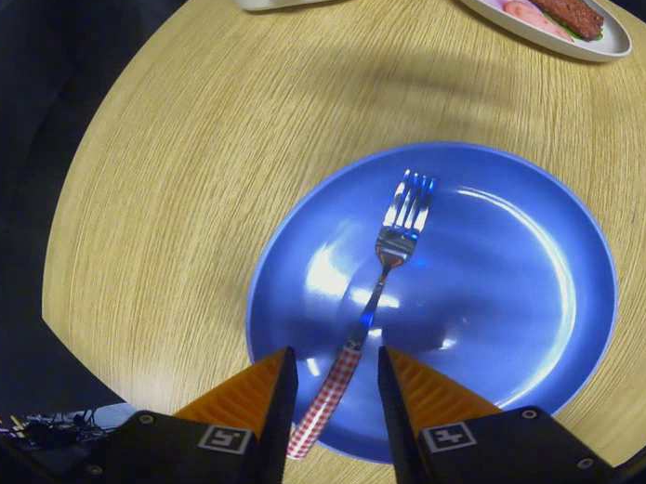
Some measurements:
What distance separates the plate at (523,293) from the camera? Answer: 140 millimetres
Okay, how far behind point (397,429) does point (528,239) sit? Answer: 57 millimetres
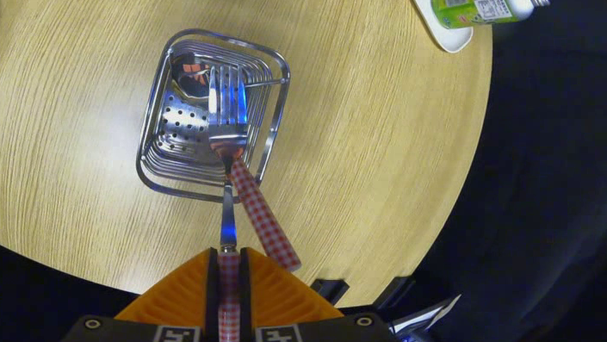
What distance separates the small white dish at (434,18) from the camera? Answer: 289 millimetres
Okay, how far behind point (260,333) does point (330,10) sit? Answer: 173 millimetres
